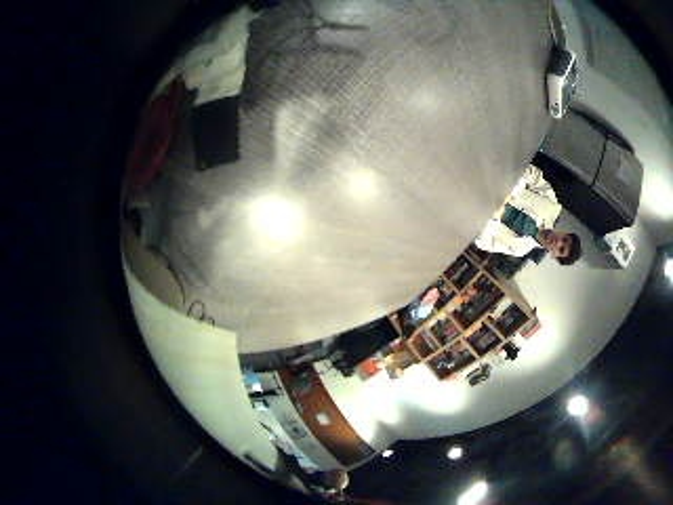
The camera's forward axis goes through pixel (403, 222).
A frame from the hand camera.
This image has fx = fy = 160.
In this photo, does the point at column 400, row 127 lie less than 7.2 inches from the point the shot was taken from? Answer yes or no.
yes

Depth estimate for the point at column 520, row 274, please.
~61.8 inches

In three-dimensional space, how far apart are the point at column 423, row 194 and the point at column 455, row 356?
~92.0 inches

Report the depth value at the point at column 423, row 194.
~6.7 inches

